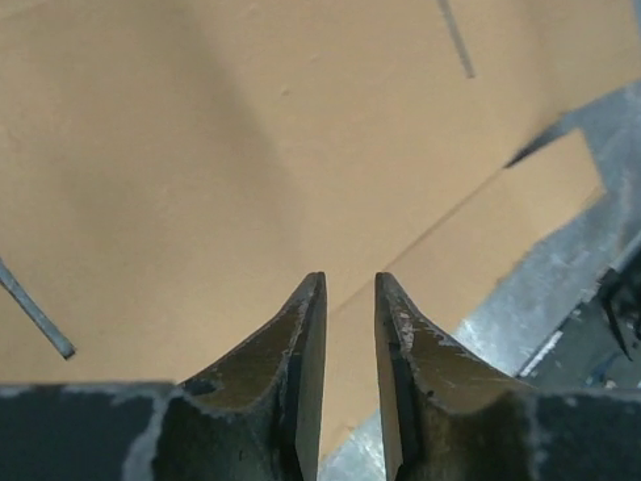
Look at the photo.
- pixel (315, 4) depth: 24.5 cm
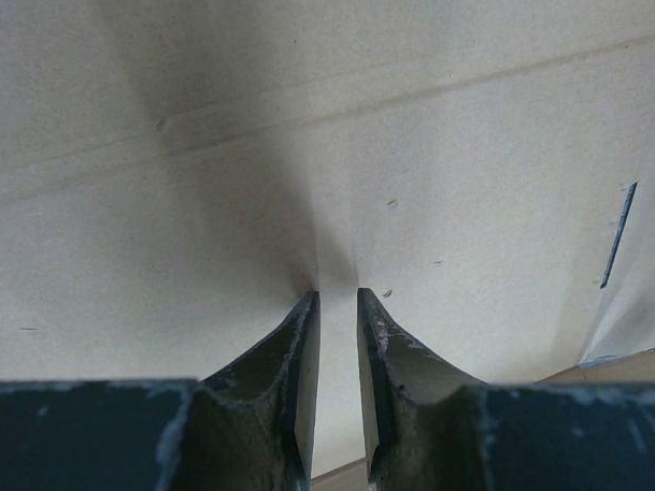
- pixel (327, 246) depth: 13.7 cm
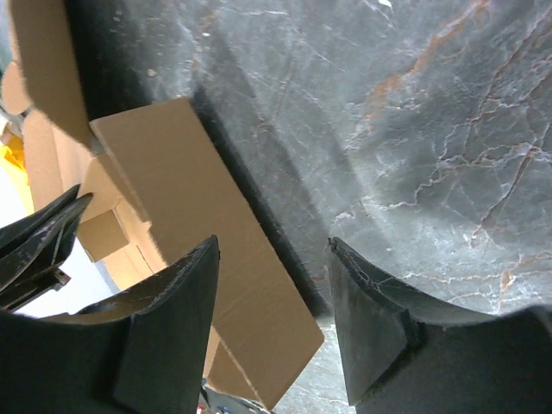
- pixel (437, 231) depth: 14.2 cm
